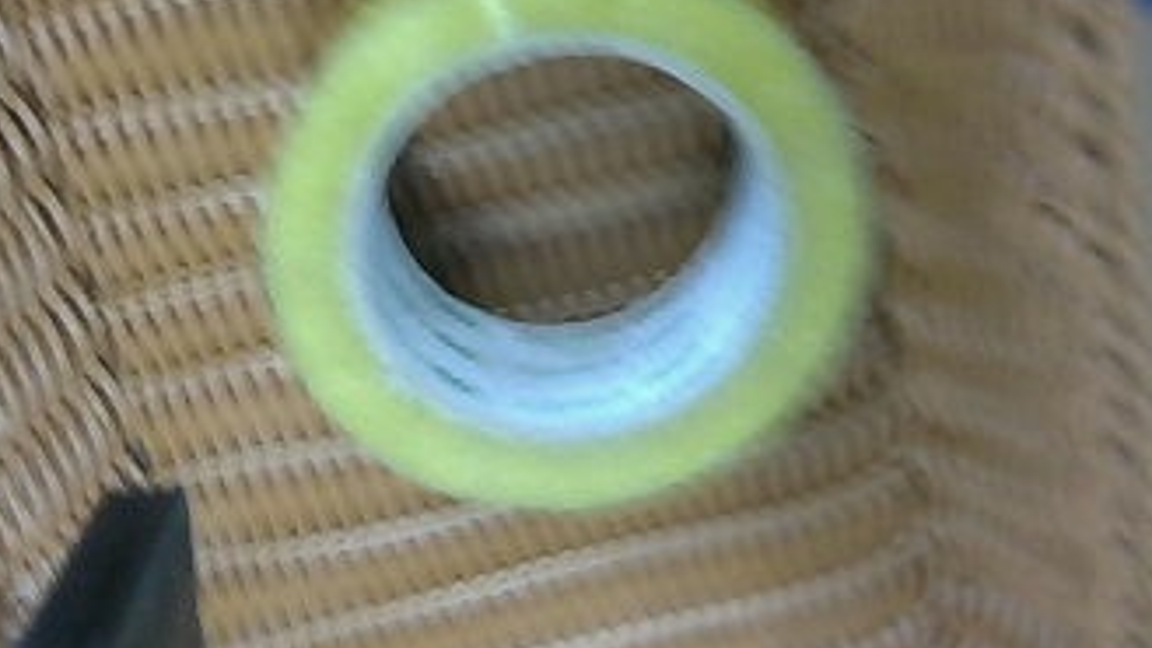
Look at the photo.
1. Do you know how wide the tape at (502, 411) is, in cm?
around 11.0 cm
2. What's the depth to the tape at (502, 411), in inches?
around 12.5 in
